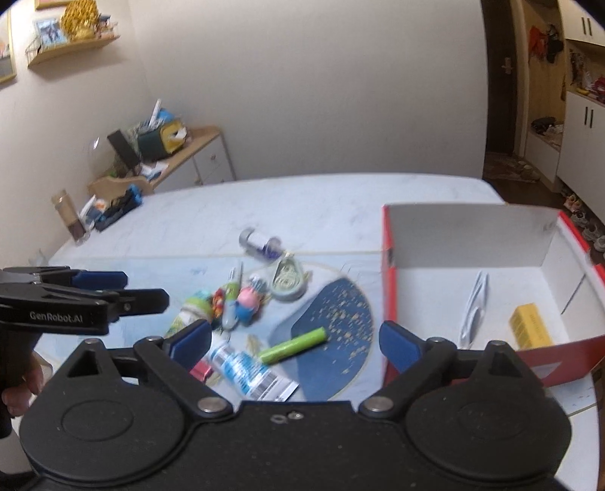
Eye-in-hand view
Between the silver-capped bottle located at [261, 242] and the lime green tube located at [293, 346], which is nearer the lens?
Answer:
lime green tube
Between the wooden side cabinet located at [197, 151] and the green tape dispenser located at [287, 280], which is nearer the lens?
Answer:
green tape dispenser
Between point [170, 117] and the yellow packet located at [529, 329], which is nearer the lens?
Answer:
yellow packet located at [529, 329]
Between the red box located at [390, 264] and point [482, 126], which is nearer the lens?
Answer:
red box located at [390, 264]
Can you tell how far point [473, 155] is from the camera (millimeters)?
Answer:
1088
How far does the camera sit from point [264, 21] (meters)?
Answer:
0.880
